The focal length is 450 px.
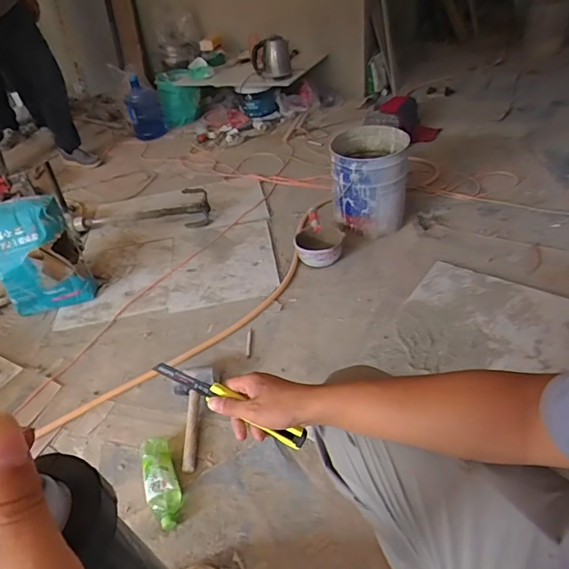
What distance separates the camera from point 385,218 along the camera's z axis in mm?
1669

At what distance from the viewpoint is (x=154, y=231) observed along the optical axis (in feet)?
6.165

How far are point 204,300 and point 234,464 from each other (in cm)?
61.0

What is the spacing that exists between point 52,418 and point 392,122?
1956mm

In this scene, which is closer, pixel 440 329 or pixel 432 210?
pixel 440 329

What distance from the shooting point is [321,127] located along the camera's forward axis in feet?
8.436

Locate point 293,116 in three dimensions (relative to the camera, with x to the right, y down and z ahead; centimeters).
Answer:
(5.5, -99.6, 264.5)

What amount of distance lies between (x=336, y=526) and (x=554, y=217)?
139.0 cm

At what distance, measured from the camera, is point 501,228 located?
1.659 m

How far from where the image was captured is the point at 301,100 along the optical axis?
2670mm

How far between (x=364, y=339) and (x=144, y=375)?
0.646m

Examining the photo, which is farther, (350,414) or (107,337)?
(107,337)

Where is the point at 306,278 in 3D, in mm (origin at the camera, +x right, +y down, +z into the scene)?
(77, -21, 1560)

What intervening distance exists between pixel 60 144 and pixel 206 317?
1.694 m

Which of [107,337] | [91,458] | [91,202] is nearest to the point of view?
[91,458]

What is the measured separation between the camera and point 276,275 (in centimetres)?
157.5

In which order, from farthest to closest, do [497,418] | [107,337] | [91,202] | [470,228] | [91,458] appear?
[91,202]
[470,228]
[107,337]
[91,458]
[497,418]

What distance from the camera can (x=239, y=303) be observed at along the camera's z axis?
1501 mm

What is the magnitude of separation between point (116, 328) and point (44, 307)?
32.0 centimetres

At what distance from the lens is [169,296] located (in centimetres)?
154.1

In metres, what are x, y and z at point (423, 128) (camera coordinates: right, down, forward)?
(0.774, -0.863, 2.481)

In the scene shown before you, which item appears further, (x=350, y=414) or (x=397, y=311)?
(x=397, y=311)

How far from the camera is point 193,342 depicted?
1.414m
